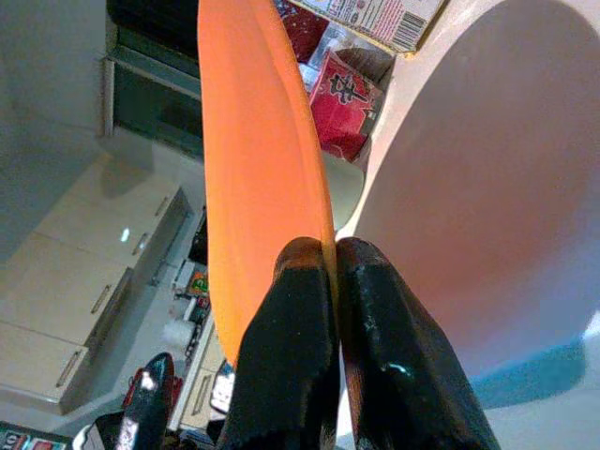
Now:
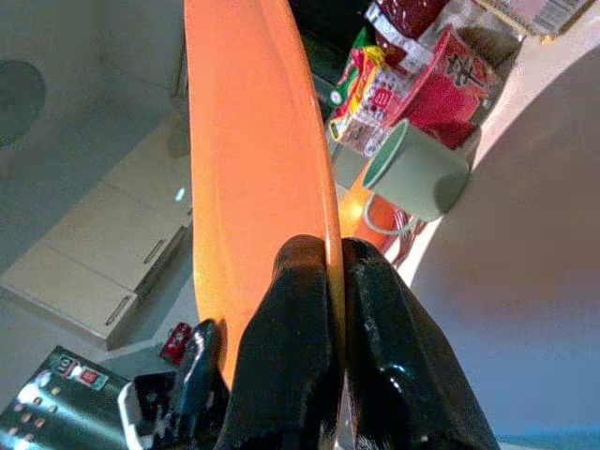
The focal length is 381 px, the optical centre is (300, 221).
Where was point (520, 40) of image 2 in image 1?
[393, 56]
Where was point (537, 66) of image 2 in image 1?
[405, 79]
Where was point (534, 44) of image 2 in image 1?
[402, 60]
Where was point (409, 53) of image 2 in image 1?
[303, 76]
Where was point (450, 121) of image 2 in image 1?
[343, 134]
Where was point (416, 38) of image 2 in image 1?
[306, 62]
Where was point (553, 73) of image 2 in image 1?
[413, 85]
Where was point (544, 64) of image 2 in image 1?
[408, 77]
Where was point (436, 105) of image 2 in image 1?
[328, 122]
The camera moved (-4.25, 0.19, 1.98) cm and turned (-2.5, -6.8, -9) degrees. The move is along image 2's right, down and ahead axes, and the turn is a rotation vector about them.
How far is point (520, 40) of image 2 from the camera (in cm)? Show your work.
In image 1: (393, 56)
Lens distortion: small
Without the rotation = (393, 56) rotated by (2.5, 6.8, 9) degrees = (473, 50)
Shift in x = 473 − 520 = -47 px
Pixels from centre = 473 − 300 = 173 px
Depth = (focal length × move right − pixels from centre × move ahead) ÷ shift = (381 × (-4.25) − 173 × 1.98) ÷ (-47) = (-1619.25 − 342.54) ÷ (-47) = -1961.79 ÷ (-47) = 41.7 cm
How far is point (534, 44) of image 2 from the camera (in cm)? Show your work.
In image 1: (402, 60)
Lens distortion: small
Without the rotation = (402, 60) rotated by (2.5, 6.8, 9) degrees = (482, 55)
Shift in x = 482 − 534 = -52 px
Pixels from centre = 482 − 300 = 182 px
Depth = (focal length × move right − pixels from centre × move ahead) ÷ shift = (381 × (-4.25) − 182 × 1.98) ÷ (-52) = (-1619.25 − 360.36) ÷ (-52) = -1979.61 ÷ (-52) = 38.1 cm
